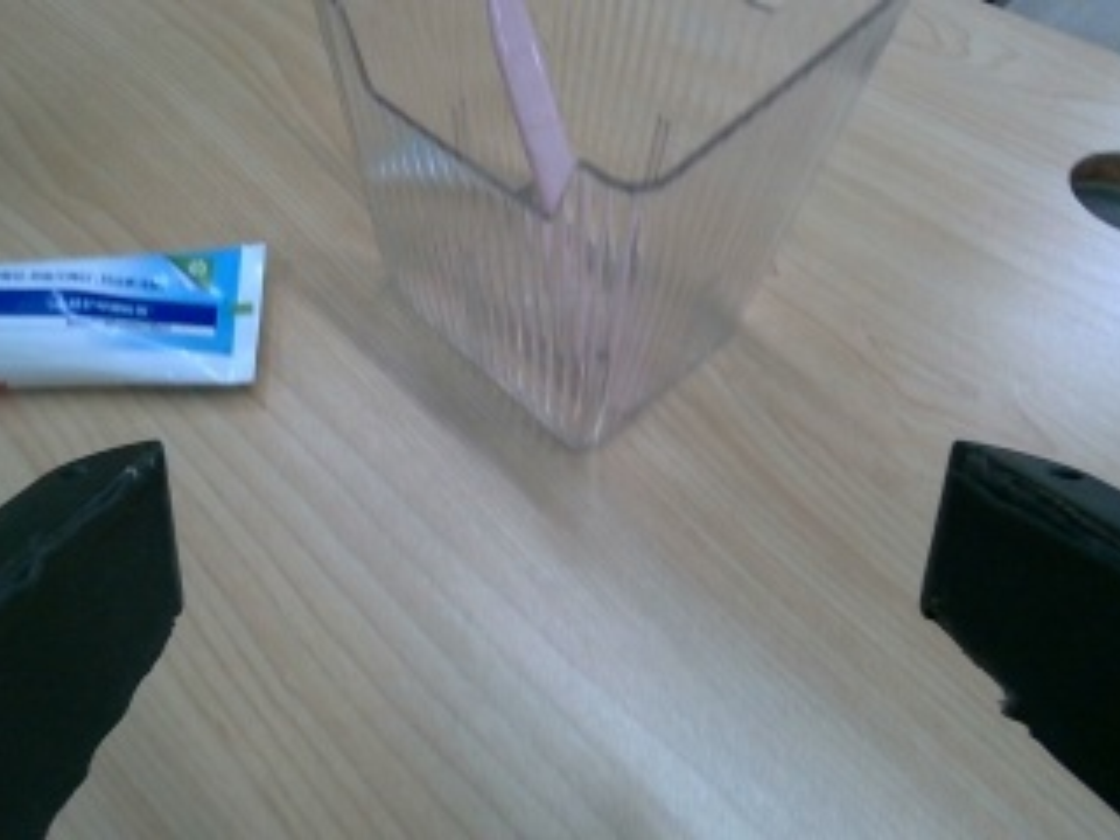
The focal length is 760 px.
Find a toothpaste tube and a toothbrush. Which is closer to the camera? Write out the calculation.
Toothpaste tube: at (145, 320), depth ≈ 24.1 cm
Toothbrush: at (516, 43), depth ≈ 20.1 cm
Depths: 20.1 < 24.1
Answer: toothbrush
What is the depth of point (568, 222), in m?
0.155
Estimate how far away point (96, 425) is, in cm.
24.0
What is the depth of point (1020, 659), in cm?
7.4
